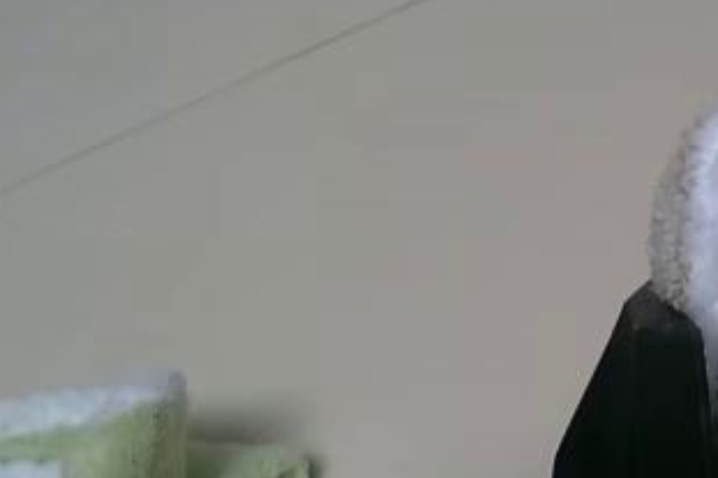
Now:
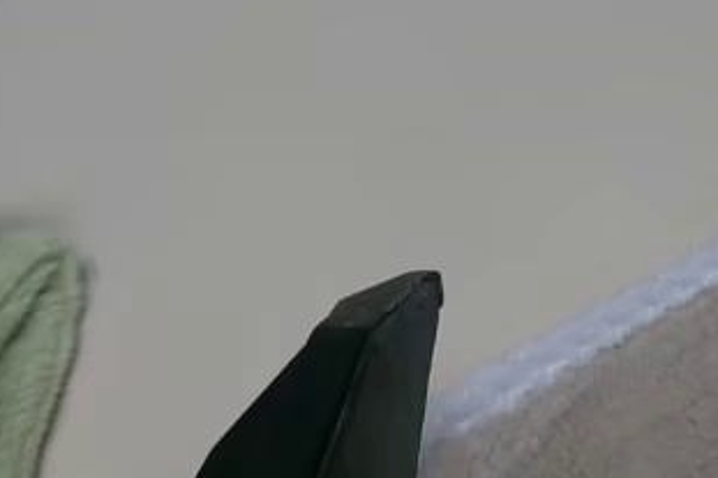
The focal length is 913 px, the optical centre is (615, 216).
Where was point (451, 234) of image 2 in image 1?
hidden
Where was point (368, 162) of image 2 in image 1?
[563, 369]
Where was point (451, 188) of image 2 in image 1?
hidden
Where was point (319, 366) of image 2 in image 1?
on the gripper
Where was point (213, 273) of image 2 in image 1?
out of view
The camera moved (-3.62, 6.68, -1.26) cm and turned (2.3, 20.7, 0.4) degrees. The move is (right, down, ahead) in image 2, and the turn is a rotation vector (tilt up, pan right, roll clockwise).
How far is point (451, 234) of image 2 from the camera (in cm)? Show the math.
Same point in image 1: hidden, so can't triangulate
Estimated depth ≈ 22.8 cm
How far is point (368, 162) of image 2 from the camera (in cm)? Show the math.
Same point in image 1: (563, 369)
Lens distortion: small
With the camera's turn undone = (563, 369) rotated by (-2.3, -20.7, -0.4) degrees = (209, 425)
Shift in y = 425 - 162 = 263 px
Pixels from centre = 425 - 216 = 209 px
Depth = (focal length × move down - pixels from centre × move ahead) / shift = (913 × 6.68 - 209 × (-1.26)) / 263 = (6098.84 - (-263.34)) / 263 = 6362.18 / 263 = 24.2 cm
